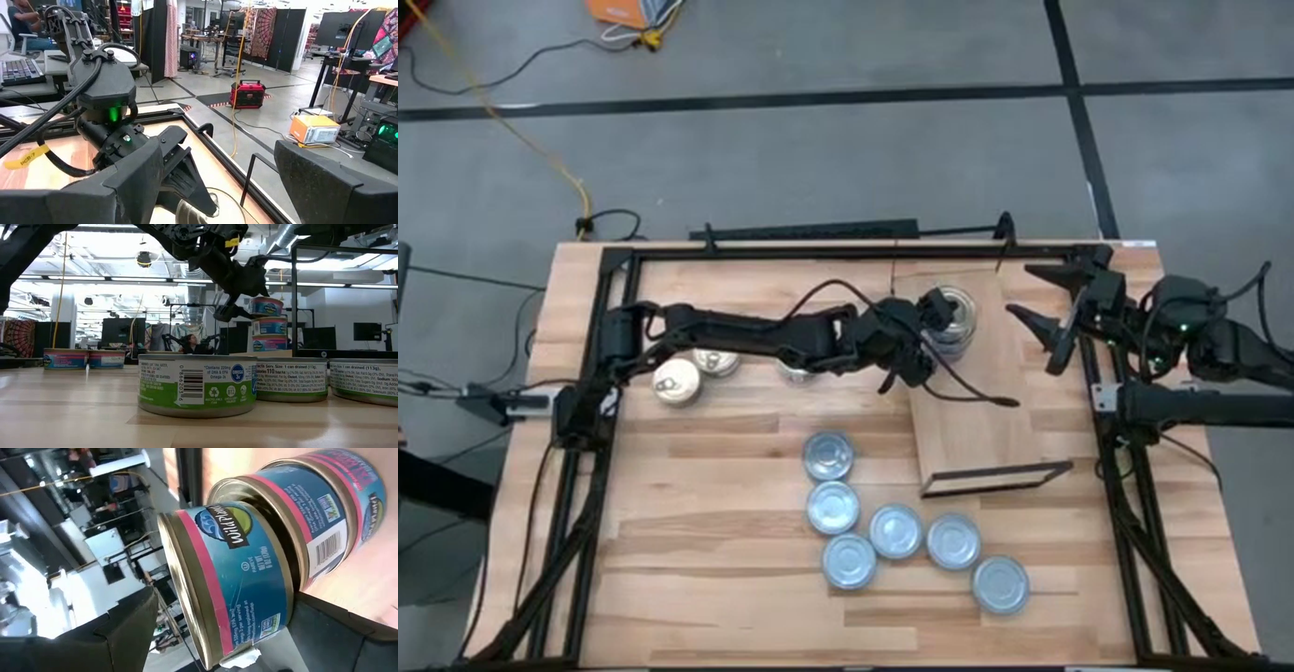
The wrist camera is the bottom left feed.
Which side of the fingers is the top tin near (233, 578) on, and how far over?
Right 0.003 m
From the camera, how far is the top tin near (233, 578)?
Approximately 0.080 m
